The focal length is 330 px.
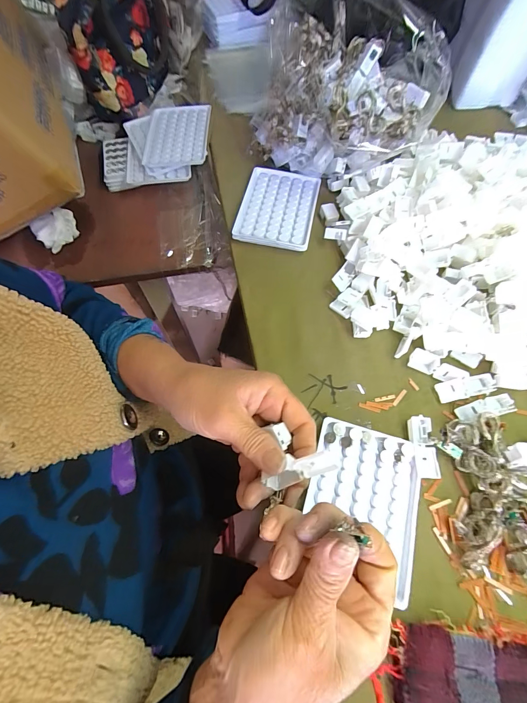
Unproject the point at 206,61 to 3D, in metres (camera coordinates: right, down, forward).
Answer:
(-0.100, -0.506, 0.567)

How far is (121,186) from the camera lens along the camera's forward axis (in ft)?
1.617

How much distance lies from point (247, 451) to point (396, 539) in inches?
6.30

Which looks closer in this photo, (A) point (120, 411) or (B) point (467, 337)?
(A) point (120, 411)

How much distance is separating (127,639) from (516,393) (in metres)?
0.390

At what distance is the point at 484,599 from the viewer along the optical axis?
26.1 centimetres

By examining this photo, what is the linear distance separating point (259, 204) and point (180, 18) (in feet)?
1.538

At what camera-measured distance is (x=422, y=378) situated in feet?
1.099

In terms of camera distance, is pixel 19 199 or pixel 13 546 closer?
pixel 13 546

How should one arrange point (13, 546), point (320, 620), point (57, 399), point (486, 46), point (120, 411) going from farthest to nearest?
1. point (486, 46)
2. point (120, 411)
3. point (57, 399)
4. point (13, 546)
5. point (320, 620)

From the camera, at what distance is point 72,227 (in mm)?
459

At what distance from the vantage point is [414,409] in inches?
12.75

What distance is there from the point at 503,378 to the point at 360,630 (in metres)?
0.276

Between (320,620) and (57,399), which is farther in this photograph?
(57,399)

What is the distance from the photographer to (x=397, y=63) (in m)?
0.375

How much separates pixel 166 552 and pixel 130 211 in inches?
18.13

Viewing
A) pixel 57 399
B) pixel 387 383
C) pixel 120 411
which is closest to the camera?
pixel 57 399

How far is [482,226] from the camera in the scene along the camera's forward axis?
363 millimetres

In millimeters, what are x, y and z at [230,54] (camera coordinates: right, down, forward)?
(-56, -513, 562)

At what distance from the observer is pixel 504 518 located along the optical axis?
27.0 cm

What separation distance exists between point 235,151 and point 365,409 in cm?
41.4

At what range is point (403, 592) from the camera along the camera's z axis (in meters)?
0.258

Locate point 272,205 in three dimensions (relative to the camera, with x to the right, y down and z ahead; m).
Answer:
(0.012, -0.191, 0.424)
